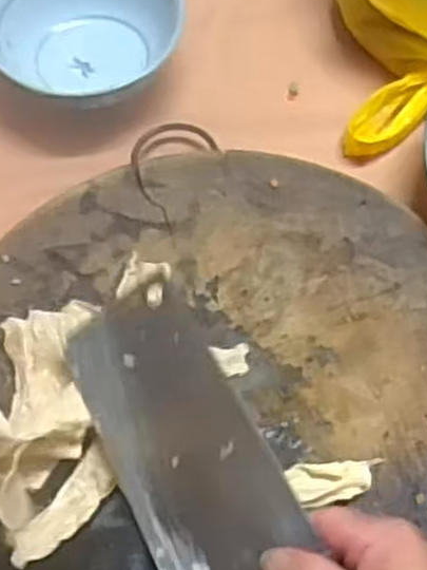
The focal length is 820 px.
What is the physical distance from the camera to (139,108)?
652mm

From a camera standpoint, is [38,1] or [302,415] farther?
[38,1]

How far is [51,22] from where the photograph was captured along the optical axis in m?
0.648

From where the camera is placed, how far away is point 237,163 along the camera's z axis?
1.870ft

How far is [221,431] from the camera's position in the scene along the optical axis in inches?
16.51

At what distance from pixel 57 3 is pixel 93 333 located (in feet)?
1.004

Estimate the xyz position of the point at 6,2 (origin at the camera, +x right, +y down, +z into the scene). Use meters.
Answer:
(-0.153, -0.211, 0.635)

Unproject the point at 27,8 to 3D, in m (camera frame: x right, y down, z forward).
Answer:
(-0.139, -0.209, 0.642)

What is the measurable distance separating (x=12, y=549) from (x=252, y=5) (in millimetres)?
462

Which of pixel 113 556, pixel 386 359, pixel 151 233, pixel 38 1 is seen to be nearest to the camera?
pixel 113 556

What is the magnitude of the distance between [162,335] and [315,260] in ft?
0.439

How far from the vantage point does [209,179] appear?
0.566m

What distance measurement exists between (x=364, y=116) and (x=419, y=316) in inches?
6.94

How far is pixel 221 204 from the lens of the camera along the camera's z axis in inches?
21.96

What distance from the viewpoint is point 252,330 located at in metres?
0.514

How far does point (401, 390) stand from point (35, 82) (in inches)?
14.37

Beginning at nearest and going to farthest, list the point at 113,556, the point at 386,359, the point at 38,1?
the point at 113,556 < the point at 386,359 < the point at 38,1

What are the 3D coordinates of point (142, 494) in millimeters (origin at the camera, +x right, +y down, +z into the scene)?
(-36, 109, 429)

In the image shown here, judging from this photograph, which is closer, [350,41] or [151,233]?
[151,233]

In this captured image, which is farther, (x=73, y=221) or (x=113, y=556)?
(x=73, y=221)

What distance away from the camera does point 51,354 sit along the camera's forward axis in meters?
0.499

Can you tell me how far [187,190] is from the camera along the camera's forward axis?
563 mm

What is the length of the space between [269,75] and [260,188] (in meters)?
0.142
